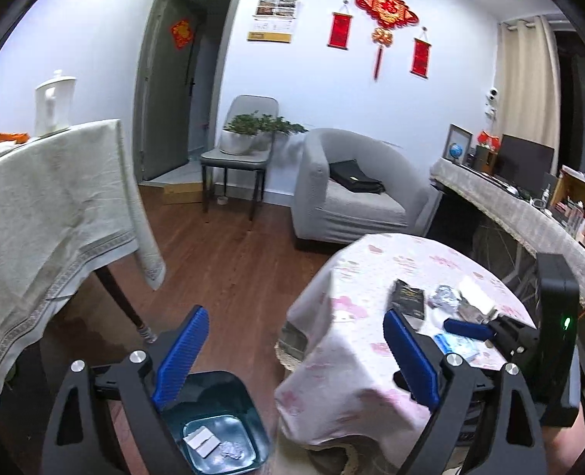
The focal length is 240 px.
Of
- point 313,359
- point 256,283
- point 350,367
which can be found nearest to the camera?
point 350,367

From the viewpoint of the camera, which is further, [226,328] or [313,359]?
[226,328]

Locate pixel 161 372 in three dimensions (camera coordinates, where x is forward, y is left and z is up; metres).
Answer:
(0.062, 0.046, -0.046)

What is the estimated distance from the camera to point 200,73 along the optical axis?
220.8cm

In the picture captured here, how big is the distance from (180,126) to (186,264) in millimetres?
2018

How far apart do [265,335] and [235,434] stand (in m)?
0.402

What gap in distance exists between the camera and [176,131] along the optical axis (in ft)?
7.376

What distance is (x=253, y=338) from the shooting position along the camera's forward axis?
2.632ft

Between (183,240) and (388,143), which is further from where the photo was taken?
(388,143)

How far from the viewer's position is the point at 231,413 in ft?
1.706

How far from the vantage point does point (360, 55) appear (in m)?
1.246

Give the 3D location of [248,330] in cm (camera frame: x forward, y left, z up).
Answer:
(82.9, 16.7, -34.7)

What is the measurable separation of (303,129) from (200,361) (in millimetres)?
1412

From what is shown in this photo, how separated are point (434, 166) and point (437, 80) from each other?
0.718m

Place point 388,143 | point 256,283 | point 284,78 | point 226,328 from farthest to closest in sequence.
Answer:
point 388,143
point 284,78
point 256,283
point 226,328

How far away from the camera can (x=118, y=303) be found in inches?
21.22

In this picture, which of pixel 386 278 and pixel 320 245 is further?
pixel 320 245

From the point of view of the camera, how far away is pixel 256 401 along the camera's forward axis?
59.0 centimetres

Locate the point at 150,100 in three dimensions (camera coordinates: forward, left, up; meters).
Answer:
(1.644, 1.325, 1.296)

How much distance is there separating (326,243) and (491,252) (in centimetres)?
126.8

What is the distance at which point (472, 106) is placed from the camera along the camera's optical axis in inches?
49.73

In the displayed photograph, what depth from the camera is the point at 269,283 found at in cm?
106.7

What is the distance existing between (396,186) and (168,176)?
206.6 cm
